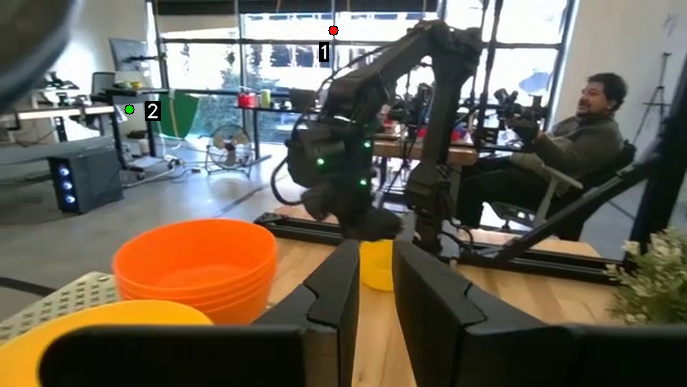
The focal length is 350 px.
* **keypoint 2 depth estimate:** 3.9 m.
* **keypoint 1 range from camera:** 4.0 m.
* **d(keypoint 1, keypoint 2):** 2.5 m.
